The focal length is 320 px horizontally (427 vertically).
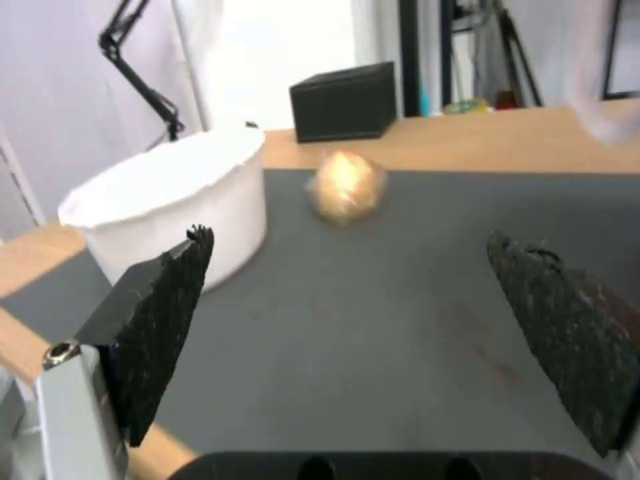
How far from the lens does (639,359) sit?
0.067 m

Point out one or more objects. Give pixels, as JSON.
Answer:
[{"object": "bowl", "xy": [173, 193]}]

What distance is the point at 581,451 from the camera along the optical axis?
0.556 ft
